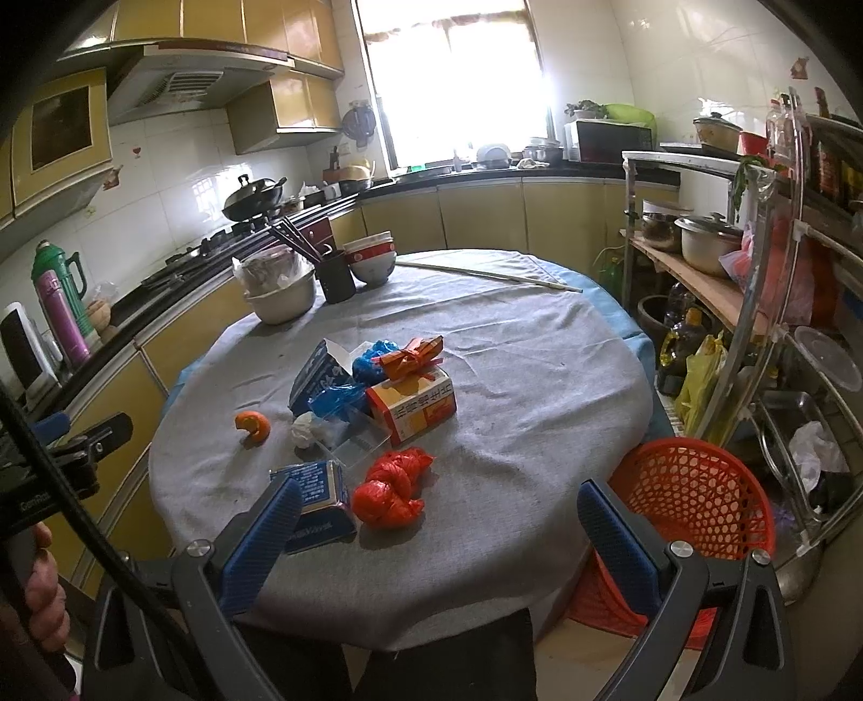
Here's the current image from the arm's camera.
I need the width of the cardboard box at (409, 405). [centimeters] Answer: approximately 5.7 centimeters
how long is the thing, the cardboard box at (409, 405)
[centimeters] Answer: approximately 8.4 centimeters
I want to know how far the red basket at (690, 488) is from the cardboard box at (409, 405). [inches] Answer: approximately 15.0 inches
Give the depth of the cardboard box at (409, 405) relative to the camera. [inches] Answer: approximately 12.8 inches
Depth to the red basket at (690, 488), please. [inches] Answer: approximately 12.8 inches
